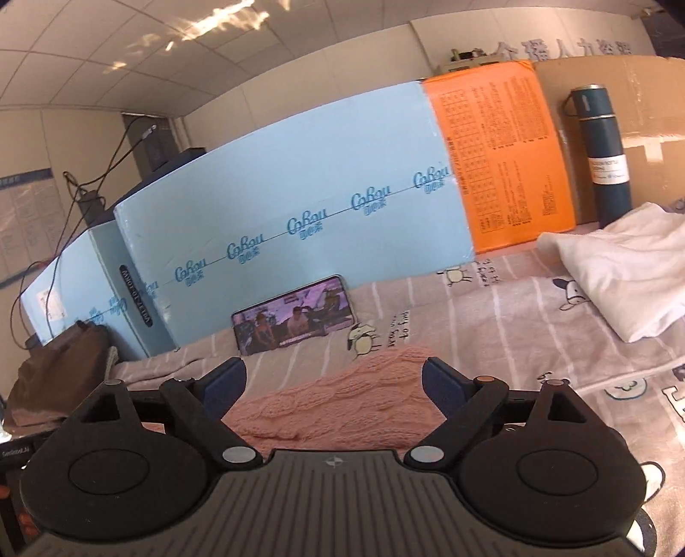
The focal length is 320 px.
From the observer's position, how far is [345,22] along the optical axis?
267.9 centimetres

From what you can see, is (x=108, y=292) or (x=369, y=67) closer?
(x=108, y=292)

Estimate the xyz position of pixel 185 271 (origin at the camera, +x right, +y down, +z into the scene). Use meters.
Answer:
(-0.203, -0.019, 0.413)

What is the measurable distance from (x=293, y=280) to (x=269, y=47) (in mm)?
3600

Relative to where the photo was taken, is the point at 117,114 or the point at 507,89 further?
the point at 117,114

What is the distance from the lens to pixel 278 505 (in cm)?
4.3

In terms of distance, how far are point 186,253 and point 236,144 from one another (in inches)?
6.33

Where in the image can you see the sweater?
(338, 403)

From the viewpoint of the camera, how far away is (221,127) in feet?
12.208

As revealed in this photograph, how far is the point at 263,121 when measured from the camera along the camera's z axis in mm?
3655

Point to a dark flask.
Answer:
(604, 150)

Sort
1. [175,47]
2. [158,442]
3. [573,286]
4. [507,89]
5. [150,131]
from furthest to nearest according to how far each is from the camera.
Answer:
[175,47], [150,131], [507,89], [573,286], [158,442]

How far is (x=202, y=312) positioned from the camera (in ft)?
1.414

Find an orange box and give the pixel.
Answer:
(501, 163)

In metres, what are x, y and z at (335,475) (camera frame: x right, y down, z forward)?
(0.001, 0.035, 0.051)

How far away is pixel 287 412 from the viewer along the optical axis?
0.816 ft

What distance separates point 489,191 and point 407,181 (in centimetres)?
14.9

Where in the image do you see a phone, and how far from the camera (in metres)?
(296, 321), 0.408 metres

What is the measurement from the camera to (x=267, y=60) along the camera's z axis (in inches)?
122.57

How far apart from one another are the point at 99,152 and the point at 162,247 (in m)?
3.005

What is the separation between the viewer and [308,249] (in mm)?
412
